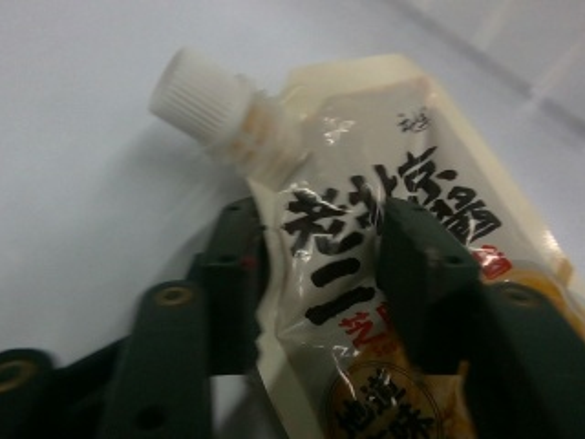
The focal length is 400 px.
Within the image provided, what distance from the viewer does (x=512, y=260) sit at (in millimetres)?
93

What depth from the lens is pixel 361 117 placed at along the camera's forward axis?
0.104 metres

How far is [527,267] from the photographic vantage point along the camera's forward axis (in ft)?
0.304

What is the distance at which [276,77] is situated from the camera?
0.441 feet

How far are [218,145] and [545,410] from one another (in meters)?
0.083

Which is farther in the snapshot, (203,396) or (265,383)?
(265,383)

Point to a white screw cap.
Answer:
(194,94)

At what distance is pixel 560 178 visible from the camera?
0.131 m

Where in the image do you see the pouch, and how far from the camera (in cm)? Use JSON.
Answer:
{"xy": [373, 138], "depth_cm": 10.2}

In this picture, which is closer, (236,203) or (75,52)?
(236,203)

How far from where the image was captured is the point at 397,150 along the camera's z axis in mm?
102

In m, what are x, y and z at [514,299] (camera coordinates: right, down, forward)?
(0.037, 0.013, 0.066)

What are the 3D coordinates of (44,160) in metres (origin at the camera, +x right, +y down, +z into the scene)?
(-0.073, -0.018, 0.115)

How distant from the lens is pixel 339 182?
95 mm

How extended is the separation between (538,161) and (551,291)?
2.40 inches

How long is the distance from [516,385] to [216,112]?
8.0 cm

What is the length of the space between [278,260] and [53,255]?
6.4 centimetres

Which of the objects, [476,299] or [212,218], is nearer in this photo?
[476,299]

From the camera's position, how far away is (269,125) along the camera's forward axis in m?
0.091
